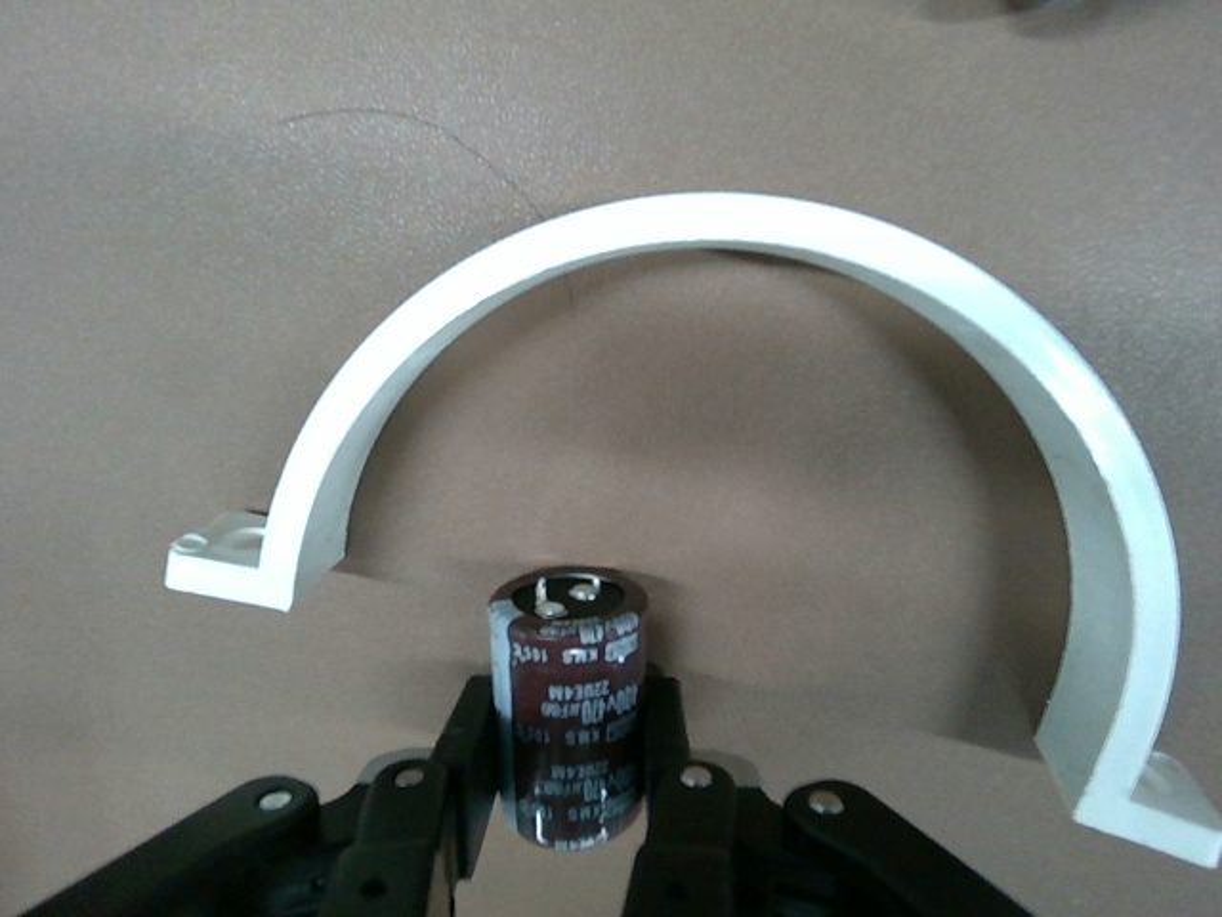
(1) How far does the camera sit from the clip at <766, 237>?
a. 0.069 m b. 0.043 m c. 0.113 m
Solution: c
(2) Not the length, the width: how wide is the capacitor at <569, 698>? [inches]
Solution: 1.1 in.
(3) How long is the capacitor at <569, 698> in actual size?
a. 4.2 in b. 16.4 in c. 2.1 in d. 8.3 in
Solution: c
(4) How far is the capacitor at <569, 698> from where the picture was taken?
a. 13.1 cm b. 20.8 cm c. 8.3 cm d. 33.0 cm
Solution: a
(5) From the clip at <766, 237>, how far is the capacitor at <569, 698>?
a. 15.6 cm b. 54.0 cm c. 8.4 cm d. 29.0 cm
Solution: c
